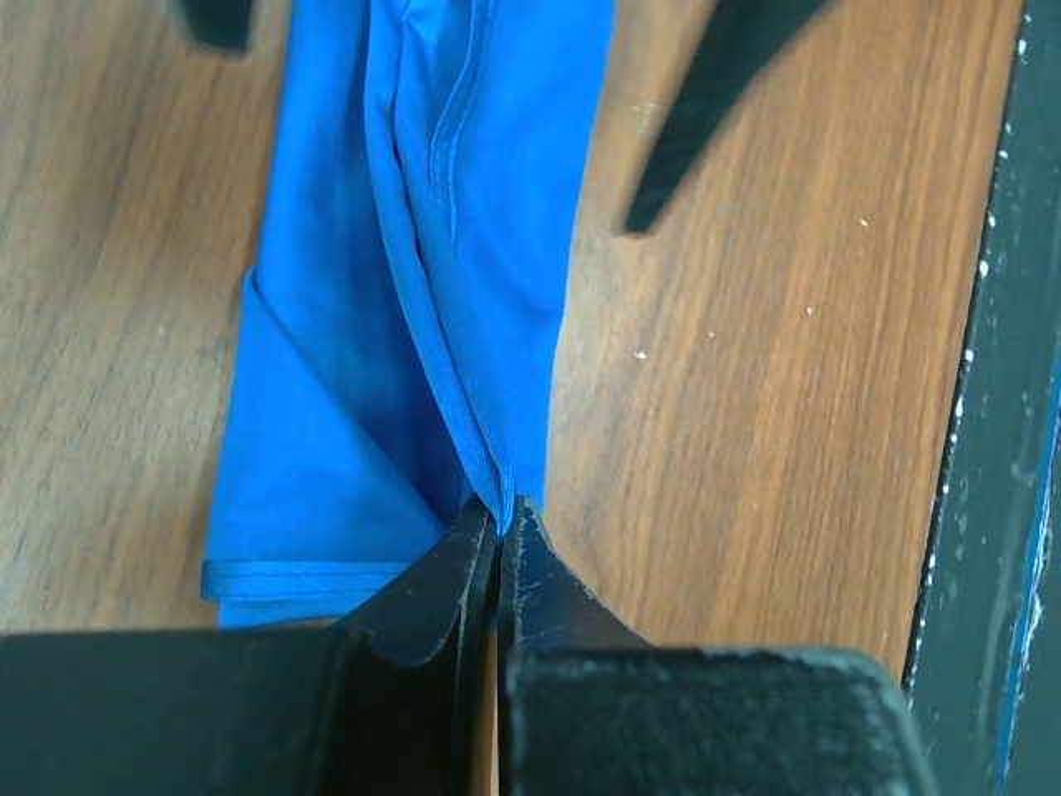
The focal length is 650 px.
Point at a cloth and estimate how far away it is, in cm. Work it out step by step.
Pixel: (403, 291)
Opposite edges: (244, 288), (558, 333)
Size in pixels = √((558 - 244)² + (333 - 288)²) = 317 px
Physical size ≈ 9.0 cm
Distance = focal length · physical size / size in pixels = 650 · 9.0 / 317 = 18.5 cm
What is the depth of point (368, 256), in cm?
17.9
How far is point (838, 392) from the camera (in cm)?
25.4
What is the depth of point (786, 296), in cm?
24.6
